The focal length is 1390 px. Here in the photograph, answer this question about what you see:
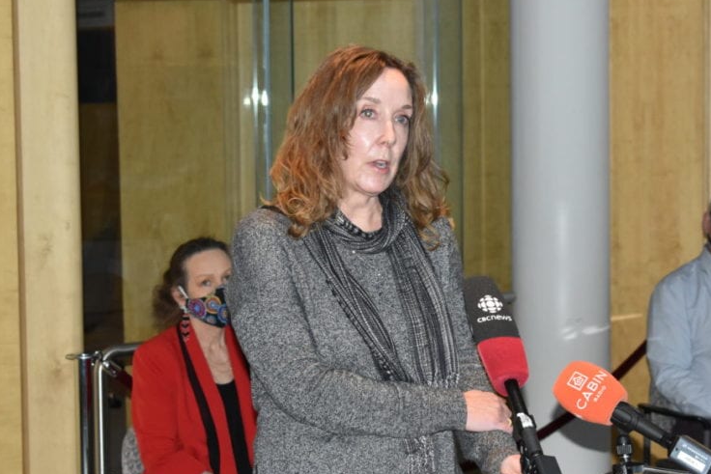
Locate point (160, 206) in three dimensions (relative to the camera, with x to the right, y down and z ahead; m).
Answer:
(-0.65, -0.10, 4.64)

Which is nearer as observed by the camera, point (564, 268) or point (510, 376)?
point (510, 376)

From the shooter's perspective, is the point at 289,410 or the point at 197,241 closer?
the point at 289,410

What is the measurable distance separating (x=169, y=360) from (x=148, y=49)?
3.45ft

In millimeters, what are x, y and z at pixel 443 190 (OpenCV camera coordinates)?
(163, -86, 2566)

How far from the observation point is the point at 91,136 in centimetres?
419

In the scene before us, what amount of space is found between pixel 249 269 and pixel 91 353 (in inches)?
76.0

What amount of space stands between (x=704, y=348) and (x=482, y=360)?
335 cm

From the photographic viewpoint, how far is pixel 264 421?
89.7 inches

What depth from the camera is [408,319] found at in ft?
7.51

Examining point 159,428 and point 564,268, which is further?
point 564,268

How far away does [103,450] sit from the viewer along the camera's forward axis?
4.10 meters

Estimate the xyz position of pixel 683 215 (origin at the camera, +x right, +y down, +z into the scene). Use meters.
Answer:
(1.56, -0.10, 6.56)

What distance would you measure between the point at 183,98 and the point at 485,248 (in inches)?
89.4

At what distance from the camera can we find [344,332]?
88.0 inches

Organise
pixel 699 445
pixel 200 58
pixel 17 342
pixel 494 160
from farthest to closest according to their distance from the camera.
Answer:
pixel 494 160 → pixel 200 58 → pixel 17 342 → pixel 699 445

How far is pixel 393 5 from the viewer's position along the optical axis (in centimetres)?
607

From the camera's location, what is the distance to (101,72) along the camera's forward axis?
166 inches

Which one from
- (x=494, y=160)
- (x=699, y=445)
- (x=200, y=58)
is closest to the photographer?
(x=699, y=445)

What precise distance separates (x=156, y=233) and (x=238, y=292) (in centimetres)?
237

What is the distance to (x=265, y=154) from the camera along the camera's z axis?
5.08 m

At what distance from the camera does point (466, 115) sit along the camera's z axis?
21.3 feet

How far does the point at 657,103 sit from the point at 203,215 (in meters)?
2.67
